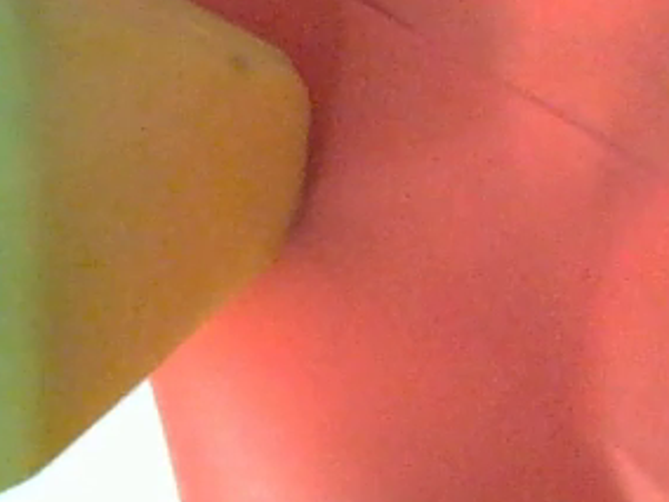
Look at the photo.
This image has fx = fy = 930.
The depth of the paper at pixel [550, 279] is 8 cm.
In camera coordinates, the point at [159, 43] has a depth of 6 cm.
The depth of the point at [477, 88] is 8 cm.
